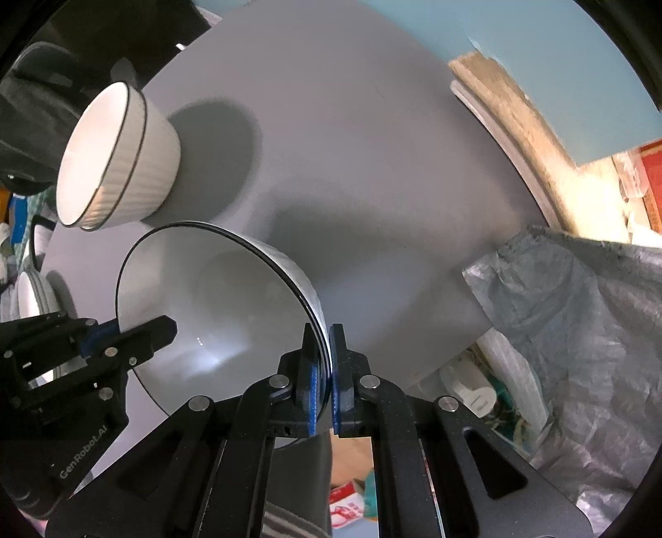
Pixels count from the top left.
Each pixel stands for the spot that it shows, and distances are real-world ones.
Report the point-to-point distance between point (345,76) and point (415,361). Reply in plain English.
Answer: Straight line: 7.8 inches.
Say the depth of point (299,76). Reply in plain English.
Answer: I'd estimate 5.8 inches.
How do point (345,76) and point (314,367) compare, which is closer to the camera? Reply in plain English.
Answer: Point (314,367) is closer to the camera.
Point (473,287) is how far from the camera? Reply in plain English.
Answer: I'd estimate 5.1 inches.
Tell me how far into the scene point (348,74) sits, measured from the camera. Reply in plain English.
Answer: 5.6 inches from the camera.
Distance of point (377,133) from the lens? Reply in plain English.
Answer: 5.6 inches, roughly.
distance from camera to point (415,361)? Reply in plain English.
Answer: It's roughly 5.8 inches from the lens.
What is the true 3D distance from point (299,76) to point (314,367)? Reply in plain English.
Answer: About 7.3 inches.
